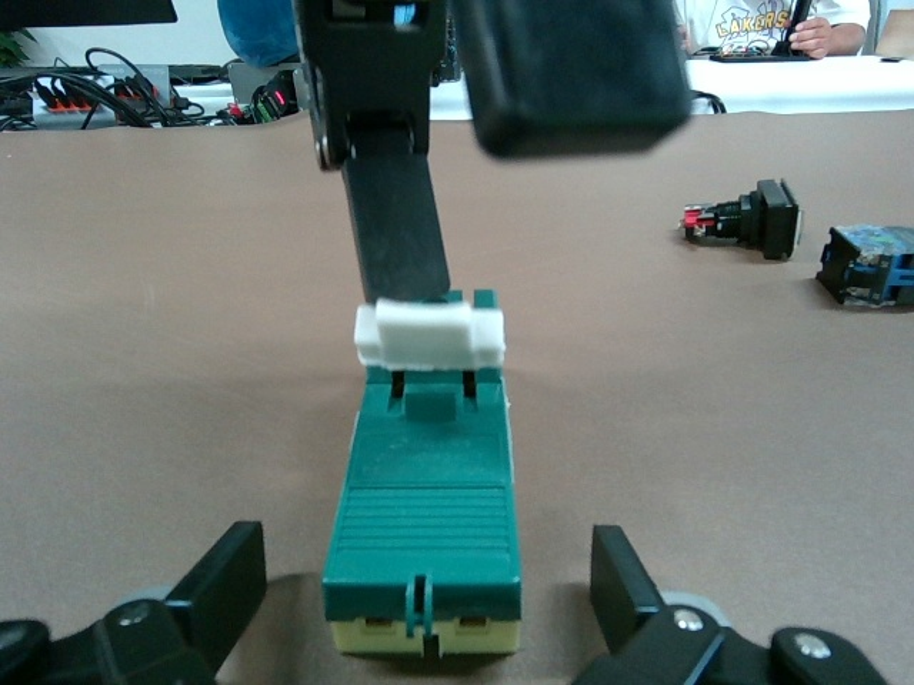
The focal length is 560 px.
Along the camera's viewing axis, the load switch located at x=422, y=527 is five inches out.
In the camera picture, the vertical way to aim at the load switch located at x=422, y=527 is up.
